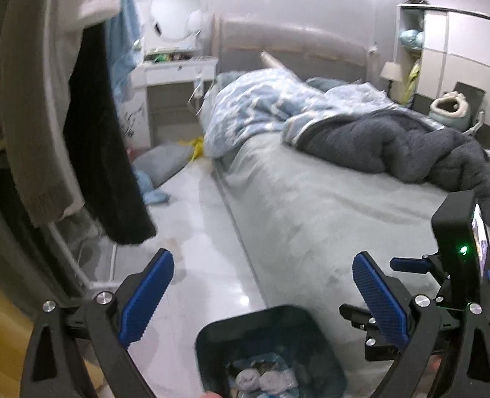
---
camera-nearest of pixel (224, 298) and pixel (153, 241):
pixel (224, 298)
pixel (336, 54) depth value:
63.3 inches
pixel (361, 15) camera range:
59.7 inches
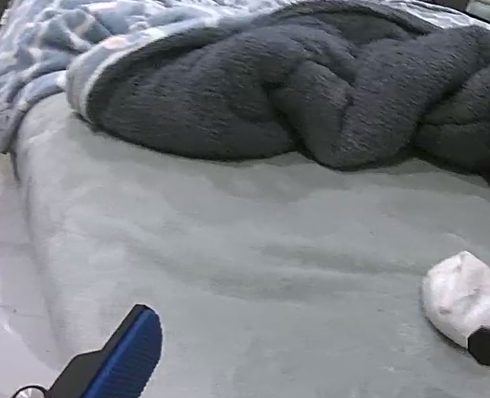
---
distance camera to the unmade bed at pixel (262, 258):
12.8 inches
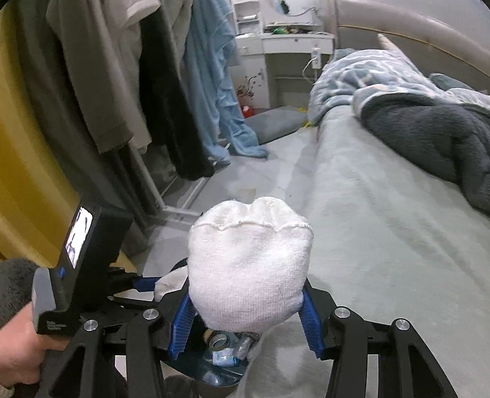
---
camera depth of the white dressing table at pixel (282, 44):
46.0 inches
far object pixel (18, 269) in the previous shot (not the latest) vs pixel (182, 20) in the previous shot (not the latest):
pixel (18, 269) in the previous shot (not the latest)
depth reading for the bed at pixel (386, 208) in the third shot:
9.2 inches
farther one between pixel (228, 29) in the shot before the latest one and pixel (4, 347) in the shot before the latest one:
pixel (4, 347) in the shot before the latest one
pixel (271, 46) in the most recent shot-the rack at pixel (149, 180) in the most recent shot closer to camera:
the rack at pixel (149, 180) in the most recent shot
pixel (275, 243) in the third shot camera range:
3.6 inches
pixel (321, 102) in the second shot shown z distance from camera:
16.5 inches
